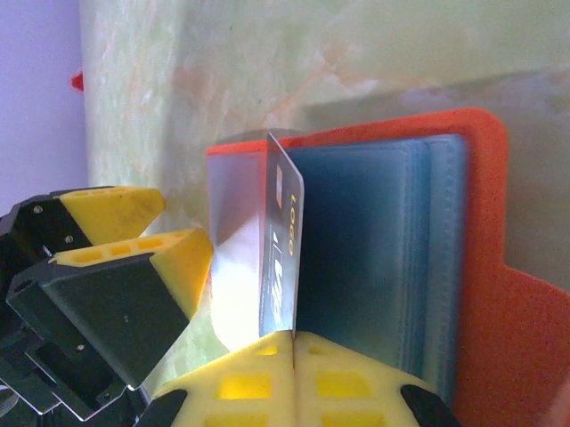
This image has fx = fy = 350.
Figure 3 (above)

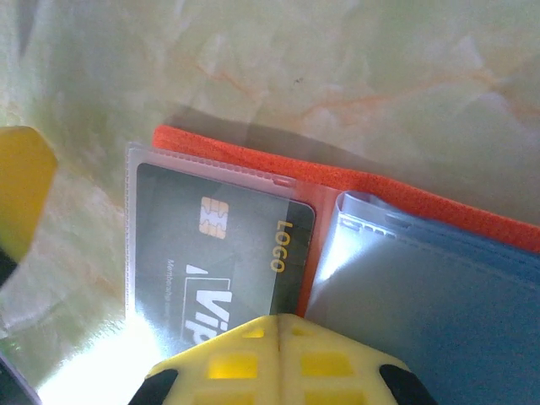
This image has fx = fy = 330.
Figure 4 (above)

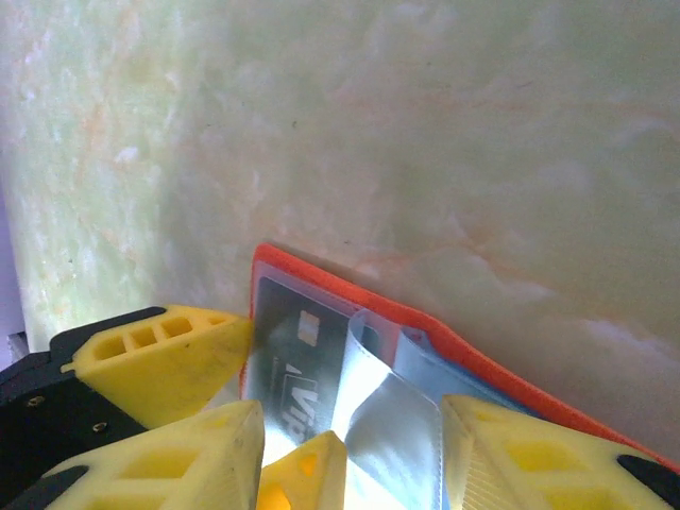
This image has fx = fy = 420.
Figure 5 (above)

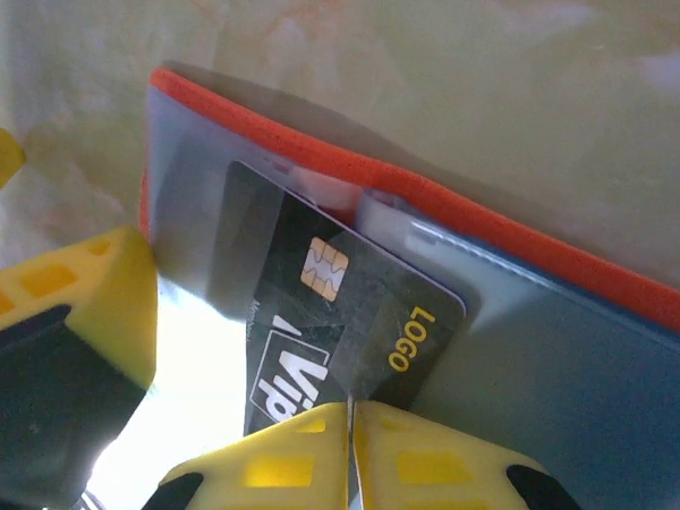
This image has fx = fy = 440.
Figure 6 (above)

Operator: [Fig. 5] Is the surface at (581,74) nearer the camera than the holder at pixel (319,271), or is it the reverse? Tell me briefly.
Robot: The surface at (581,74), I think.
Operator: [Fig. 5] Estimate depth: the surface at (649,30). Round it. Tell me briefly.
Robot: It's about 8 cm away.
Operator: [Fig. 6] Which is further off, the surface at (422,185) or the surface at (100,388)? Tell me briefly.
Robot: My answer is the surface at (100,388).
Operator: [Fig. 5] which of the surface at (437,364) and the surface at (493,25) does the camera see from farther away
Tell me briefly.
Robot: My answer is the surface at (437,364).
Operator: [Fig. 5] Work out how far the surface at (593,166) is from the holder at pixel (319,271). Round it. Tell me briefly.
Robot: I'd say 9 cm.
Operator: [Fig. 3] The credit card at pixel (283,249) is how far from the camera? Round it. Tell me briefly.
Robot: Roughly 11 cm.
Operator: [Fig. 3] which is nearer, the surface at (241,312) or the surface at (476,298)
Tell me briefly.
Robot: The surface at (476,298) is in front.
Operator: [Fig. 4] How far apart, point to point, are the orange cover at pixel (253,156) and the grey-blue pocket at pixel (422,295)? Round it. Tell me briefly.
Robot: approx 6 cm
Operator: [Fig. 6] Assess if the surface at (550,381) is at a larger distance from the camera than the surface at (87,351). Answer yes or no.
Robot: no
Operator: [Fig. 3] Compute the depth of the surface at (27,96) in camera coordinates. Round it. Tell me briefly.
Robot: 52 cm.
